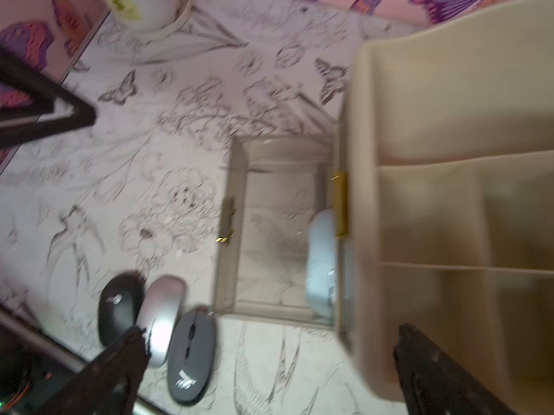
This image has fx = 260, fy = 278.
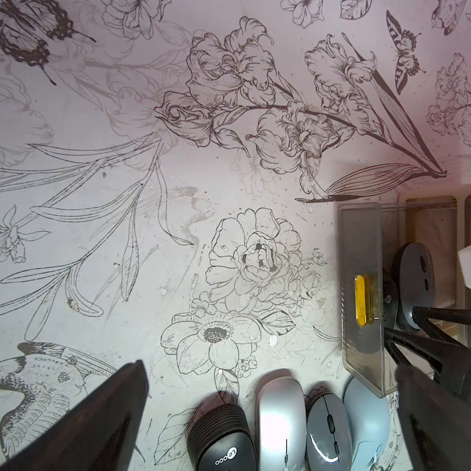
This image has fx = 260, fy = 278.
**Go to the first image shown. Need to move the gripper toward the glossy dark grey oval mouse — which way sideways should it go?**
left

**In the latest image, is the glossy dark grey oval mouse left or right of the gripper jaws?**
right

